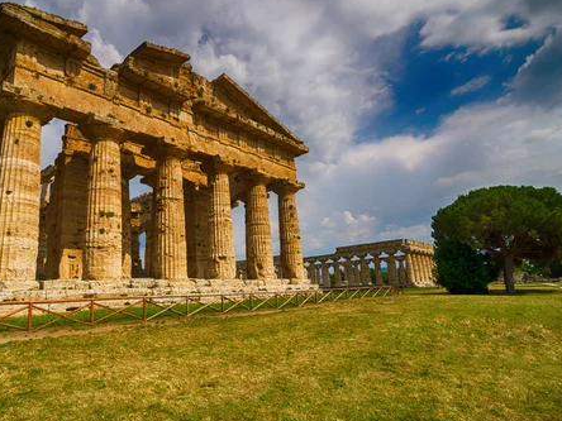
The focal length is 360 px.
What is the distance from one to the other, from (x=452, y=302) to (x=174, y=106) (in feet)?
58.2

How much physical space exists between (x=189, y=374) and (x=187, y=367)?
42cm

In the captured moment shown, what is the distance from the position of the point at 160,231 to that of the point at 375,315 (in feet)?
35.9

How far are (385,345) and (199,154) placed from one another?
1518 centimetres

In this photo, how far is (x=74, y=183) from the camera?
19718 mm

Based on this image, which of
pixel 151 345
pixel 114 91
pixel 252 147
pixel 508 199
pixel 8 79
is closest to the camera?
pixel 151 345

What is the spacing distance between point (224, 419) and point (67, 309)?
983 centimetres

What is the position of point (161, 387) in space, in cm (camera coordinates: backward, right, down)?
(-589, -205, 303)

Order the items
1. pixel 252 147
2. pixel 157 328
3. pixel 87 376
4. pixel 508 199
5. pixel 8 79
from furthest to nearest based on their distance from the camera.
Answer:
1. pixel 508 199
2. pixel 252 147
3. pixel 8 79
4. pixel 157 328
5. pixel 87 376

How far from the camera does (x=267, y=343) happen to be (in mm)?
9040

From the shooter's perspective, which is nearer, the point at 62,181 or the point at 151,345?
the point at 151,345

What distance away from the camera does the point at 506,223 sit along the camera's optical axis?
2919cm

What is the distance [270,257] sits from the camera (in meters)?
23.7

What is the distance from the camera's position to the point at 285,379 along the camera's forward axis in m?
6.68

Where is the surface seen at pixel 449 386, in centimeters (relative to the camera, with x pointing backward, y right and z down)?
(-700, 309, 327)

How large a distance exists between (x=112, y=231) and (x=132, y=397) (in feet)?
37.4

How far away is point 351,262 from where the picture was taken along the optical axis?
176 ft

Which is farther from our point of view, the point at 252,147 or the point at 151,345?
the point at 252,147

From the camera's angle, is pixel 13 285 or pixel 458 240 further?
pixel 458 240

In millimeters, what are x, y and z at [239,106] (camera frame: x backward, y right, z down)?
(-24330, -2896, -7064)

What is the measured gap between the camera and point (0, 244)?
12.1 meters

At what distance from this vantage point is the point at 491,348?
33.1 feet

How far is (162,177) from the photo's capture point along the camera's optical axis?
18848 mm
